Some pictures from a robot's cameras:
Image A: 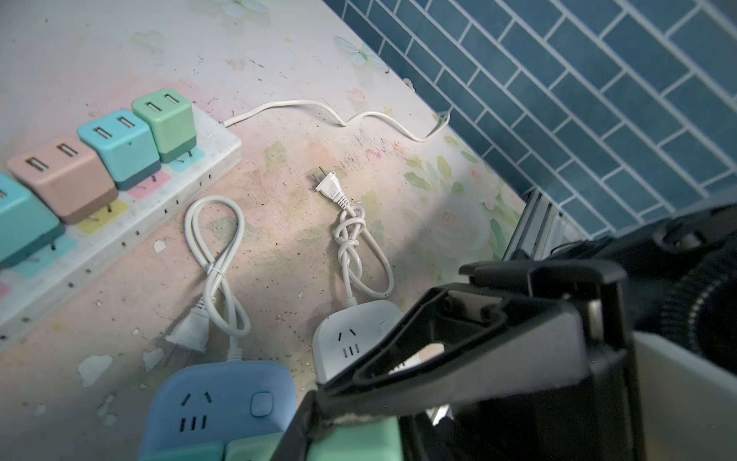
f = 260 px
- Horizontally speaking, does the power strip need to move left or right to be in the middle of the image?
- Right
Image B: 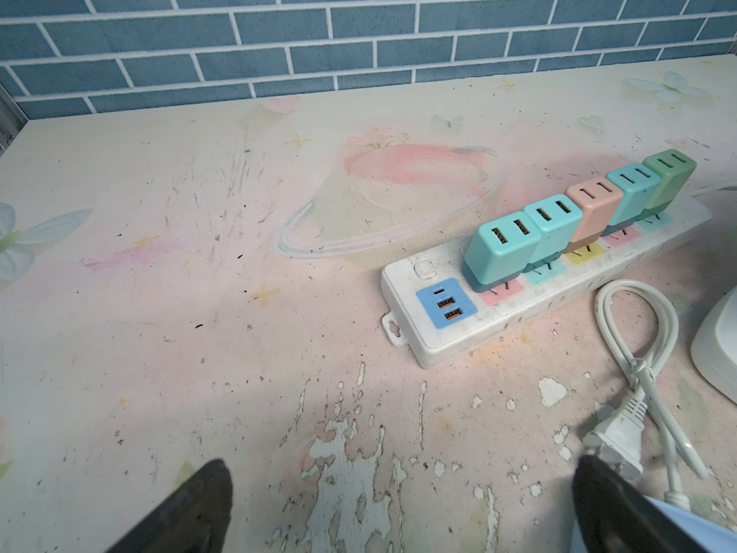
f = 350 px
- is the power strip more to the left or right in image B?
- Right
